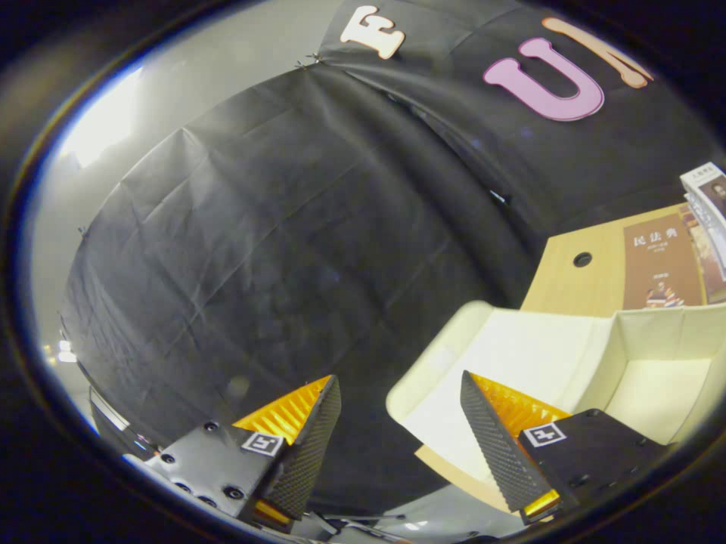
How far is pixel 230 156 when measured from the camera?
1.968 feet

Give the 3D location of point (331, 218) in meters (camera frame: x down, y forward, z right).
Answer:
(-0.164, 0.652, -0.087)

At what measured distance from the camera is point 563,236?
1.884ft

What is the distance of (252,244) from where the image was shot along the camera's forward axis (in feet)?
1.94

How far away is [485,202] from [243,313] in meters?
0.83

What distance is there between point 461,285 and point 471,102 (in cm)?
73.2

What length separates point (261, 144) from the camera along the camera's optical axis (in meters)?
0.63

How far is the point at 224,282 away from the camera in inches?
22.00

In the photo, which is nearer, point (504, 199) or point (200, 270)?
point (200, 270)

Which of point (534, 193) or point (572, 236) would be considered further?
point (534, 193)

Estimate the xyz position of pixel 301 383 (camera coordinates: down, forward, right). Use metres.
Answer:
(0.321, 0.563, -0.168)

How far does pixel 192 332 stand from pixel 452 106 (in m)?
1.14

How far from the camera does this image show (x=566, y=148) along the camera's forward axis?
1.522ft

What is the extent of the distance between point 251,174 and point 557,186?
3.127ft

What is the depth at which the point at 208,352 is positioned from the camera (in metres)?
0.52

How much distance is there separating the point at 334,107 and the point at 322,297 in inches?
29.58

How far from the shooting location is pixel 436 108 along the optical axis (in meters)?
0.70

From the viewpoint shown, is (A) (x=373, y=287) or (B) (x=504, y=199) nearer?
(A) (x=373, y=287)

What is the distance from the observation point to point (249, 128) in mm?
625

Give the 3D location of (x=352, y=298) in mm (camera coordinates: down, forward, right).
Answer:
(76, 633, -27)

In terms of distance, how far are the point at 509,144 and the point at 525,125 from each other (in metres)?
0.11
